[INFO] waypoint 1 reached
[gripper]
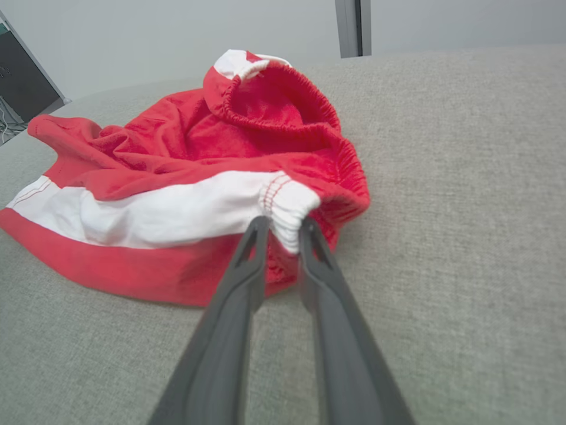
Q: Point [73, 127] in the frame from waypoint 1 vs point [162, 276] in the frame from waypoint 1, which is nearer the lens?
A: point [162, 276] in the frame from waypoint 1
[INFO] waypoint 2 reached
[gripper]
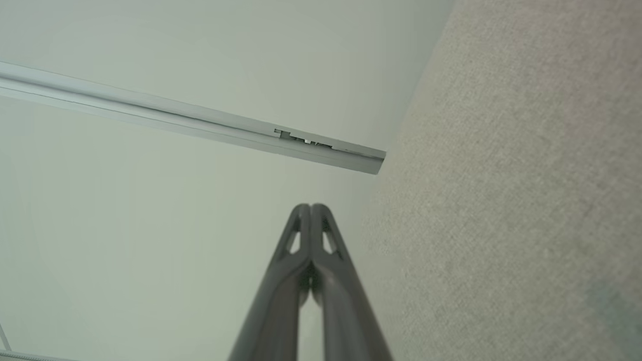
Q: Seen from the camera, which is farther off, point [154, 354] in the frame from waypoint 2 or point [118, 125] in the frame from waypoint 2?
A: point [154, 354] in the frame from waypoint 2
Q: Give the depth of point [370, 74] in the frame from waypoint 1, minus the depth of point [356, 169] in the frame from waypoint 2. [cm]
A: -45.9
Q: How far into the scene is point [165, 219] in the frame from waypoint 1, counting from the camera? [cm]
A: 12.4
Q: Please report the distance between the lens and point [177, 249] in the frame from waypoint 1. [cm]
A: 12.7
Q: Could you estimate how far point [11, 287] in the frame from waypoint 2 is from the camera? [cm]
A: 90.2
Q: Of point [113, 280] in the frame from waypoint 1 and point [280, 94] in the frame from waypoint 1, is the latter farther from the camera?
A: Yes
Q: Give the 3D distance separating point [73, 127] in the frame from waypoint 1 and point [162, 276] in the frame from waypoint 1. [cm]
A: 16.7
